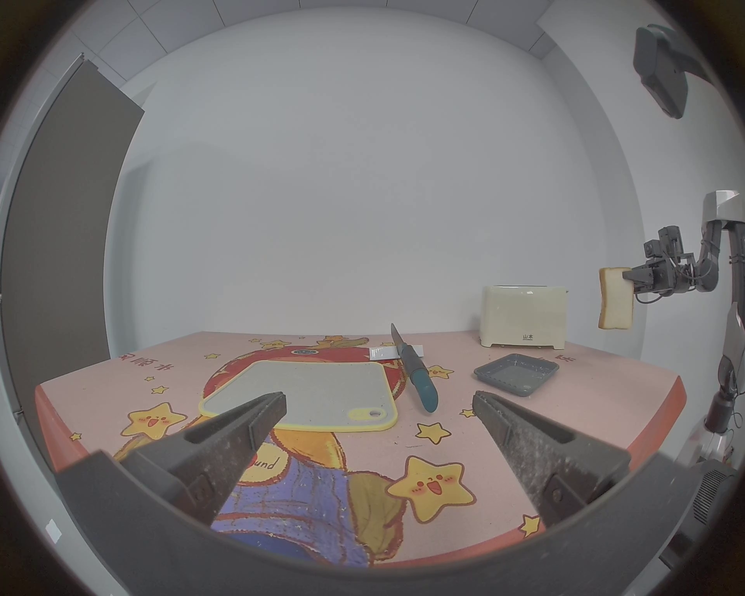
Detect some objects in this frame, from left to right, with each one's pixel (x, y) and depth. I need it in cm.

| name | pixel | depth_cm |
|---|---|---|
| white cutting board | [328, 397] | 25.6 |
| knife with teal handle | [413, 366] | 24.7 |
| dark gray square tray | [520, 375] | 29.5 |
| cream toaster | [536, 316] | 42.0 |

